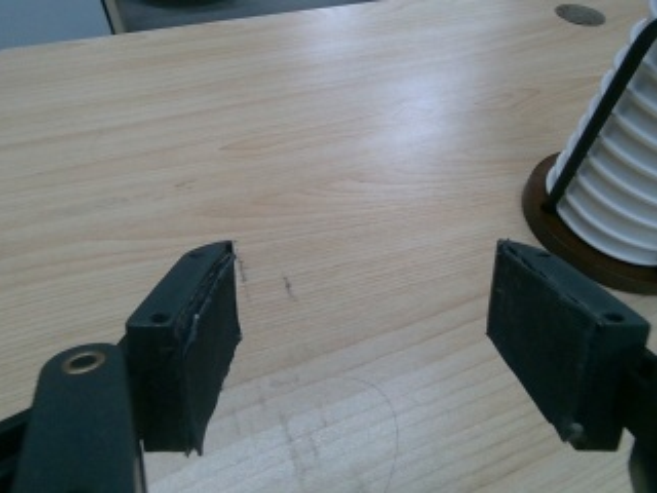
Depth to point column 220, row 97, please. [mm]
328 mm
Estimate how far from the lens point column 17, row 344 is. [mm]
199 mm
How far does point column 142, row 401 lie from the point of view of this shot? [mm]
71 mm
